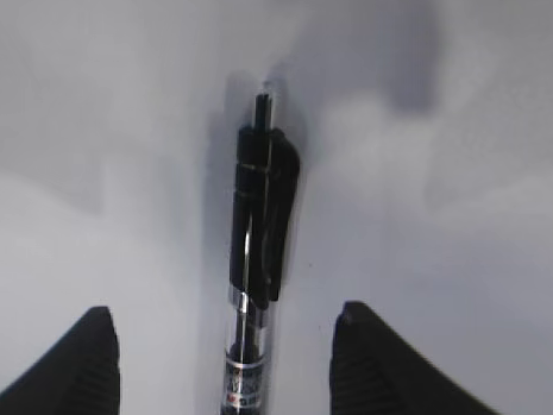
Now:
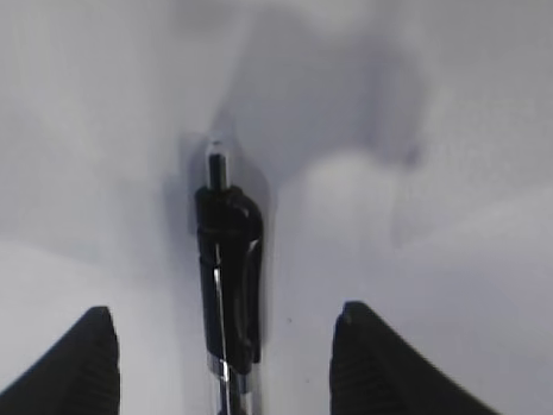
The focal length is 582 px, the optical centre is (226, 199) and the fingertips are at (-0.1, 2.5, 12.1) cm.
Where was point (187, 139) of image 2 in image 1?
[236, 79]
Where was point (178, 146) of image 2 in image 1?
[227, 86]
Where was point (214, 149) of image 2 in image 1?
[263, 89]
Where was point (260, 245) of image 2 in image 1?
[294, 188]
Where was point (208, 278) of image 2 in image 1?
[240, 213]
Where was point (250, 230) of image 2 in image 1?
[286, 172]
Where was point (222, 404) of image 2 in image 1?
[237, 336]
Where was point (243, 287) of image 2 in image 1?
[272, 226]
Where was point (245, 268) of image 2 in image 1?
[277, 208]
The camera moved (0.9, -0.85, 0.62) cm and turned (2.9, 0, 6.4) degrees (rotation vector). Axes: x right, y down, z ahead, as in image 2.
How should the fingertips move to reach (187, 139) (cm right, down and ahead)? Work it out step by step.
Match in image 1: (236, 79)
Lens distortion: small
Without the rotation = (236, 79) rotated by (-2.9, 0, -6.4) degrees = (224, 109)
Disparity in x = 224 - 187 = 37 px
Pixels from centre = 224 - 226 = -2 px
Depth = (focal length * move right - pixels from centre * move ahead) / disparity = (582 * 0.9 - (-2) * 0.62) / 37 = (523.8 - (-1.24)) / 37 = 525.04 / 37 = 14.2 cm
Right of the camera = (x - centre x) * depth / focal length = (187 - 226) * 14.2 / 582 = -1.0 cm
Down from the camera = (y - centre y) * depth / focal length = (139 - 199) * 14.2 / 582 = -1.5 cm
Offset = (right, down, depth) - fingertips = (-1.0, -1.5, 14.2) - (-0.1, 2.5, 12.1) = (-0.9, -4.0, 2.1) cm
Between the fingers? no
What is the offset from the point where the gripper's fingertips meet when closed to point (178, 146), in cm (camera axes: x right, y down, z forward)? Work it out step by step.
Match in image 1: (227, 86)
Lens distortion: small
Without the rotation = (227, 86) rotated by (-2.9, 0, -6.4) degrees = (216, 117)
Disparity in x = 216 - 178 = 38 px
Pixels from centre = 216 - 226 = -10 px
Depth = (focal length * move right - pixels from centre * move ahead) / disparity = (582 * 0.9 - (-10) * 0.62) / 38 = (523.8 - (-6.2)) / 38 = 530 / 38 = 13.9 cm
Right of the camera = (x - centre x) * depth / focal length = (178 - 226) * 13.9 / 582 = -1.1 cm
Down from the camera = (y - centre y) * depth / focal length = (146 - 199) * 13.9 / 582 = -1.3 cm
Offset = (right, down, depth) - fingertips = (-1.1, -1.3, 13.9) - (-0.1, 2.5, 12.1) = (-1.0, -3.8, 1.8) cm
Between the fingers? no
